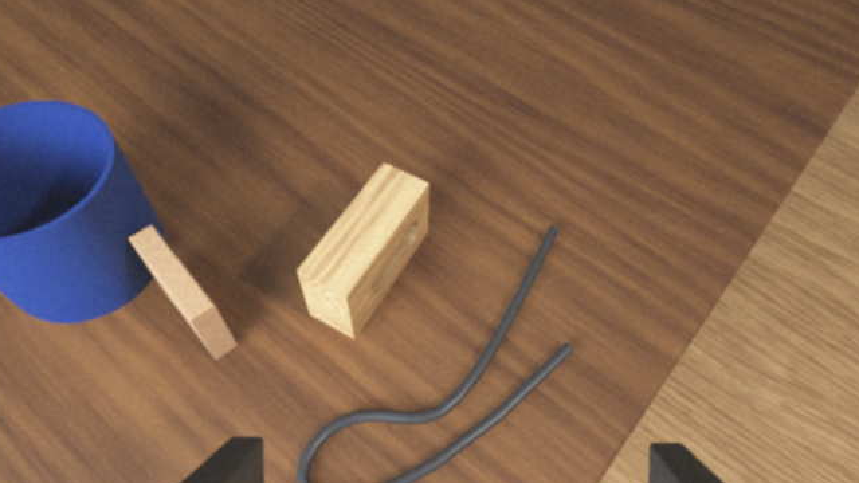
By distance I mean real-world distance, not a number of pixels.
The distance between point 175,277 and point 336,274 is 0.077 m.
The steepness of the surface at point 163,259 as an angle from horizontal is 0°.
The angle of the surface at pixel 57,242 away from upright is 0°.
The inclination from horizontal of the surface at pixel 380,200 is 0°.
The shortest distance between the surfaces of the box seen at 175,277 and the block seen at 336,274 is 0.041 m.
